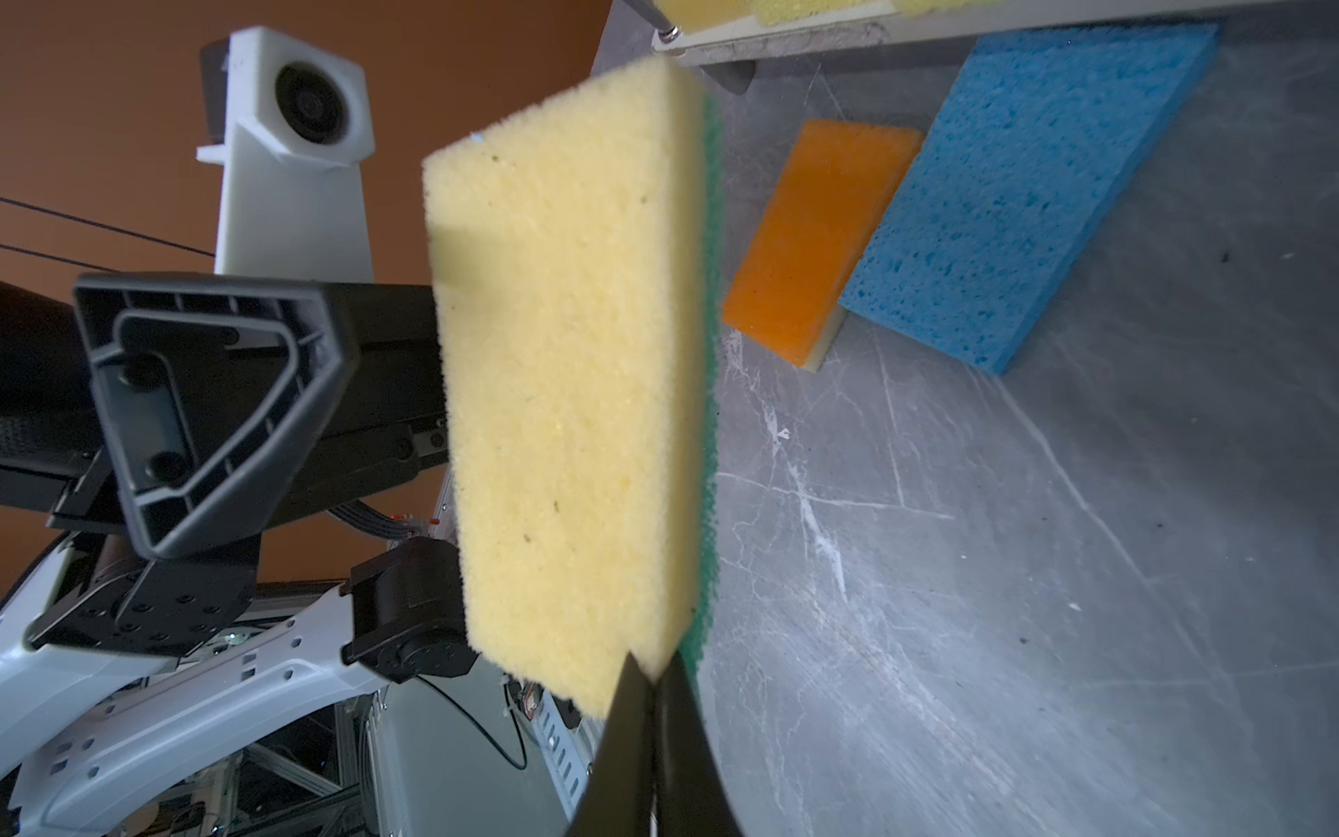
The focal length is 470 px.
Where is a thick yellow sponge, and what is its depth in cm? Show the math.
Pixel: (565, 199)
Opposite edges: (563, 92), (576, 701)
Apparent size = sqrt((576 - 563)^2 + (701 - 92)^2) = 609 px
Actual size: about 11.0 cm
Distance = focal length * actual size / apparent size = 470 * 11.0 / 609 = 8.5 cm
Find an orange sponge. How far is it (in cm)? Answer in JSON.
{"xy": [848, 164], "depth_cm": 23.9}
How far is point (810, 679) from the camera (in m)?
0.24
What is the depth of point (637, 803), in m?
0.06
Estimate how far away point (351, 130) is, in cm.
16.3
